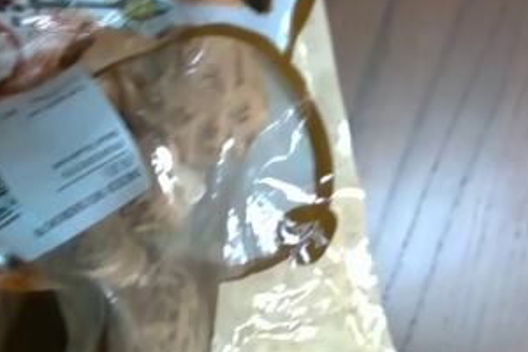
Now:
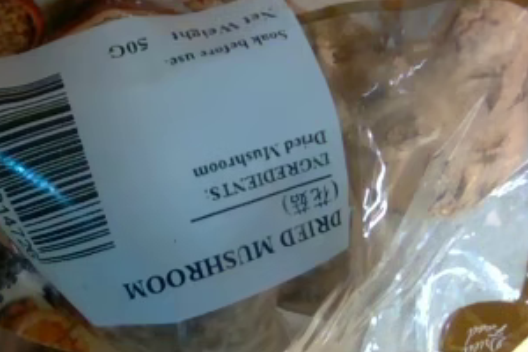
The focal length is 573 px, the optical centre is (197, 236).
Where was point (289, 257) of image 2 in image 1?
[114, 197]
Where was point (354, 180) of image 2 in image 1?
[142, 150]
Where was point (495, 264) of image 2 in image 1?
[292, 183]
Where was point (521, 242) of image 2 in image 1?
[305, 165]
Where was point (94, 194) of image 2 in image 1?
[6, 190]
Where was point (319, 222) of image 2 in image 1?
[127, 176]
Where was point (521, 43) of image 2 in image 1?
[224, 53]
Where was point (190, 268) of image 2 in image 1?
[62, 214]
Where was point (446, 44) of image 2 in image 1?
[181, 66]
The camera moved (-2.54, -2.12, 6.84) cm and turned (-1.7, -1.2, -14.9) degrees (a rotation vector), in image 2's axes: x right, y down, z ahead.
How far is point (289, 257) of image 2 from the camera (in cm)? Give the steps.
In image 1: (114, 197)
Lens distortion: small
Without the rotation = (114, 197) rotated by (1.7, 1.2, 14.9) degrees = (141, 162)
Shift in x = 141 - 289 = -148 px
Pixels from centre = 141 - 197 = -56 px
Depth = (focal length * move right - pixels from centre * move ahead) / shift = (573 * (-2.54) - (-56) * 6.84) / (-148) = (-1455.42 - (-383.04)) / (-148) = -1072.38 / (-148) = 7.2 cm
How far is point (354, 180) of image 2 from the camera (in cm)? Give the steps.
In image 1: (142, 150)
Lens distortion: small
Without the rotation = (142, 150) rotated by (1.7, 1.2, 14.9) degrees = (180, 123)
Shift in x = 180 - 354 = -174 px
Pixels from centre = 180 - 197 = -17 px
Depth = (focal length * move right - pixels from centre * move ahead) / shift = (573 * (-2.54) - (-17) * 6.84) / (-174) = (-1455.42 - (-116.28)) / (-174) = -1339.14 / (-174) = 7.7 cm
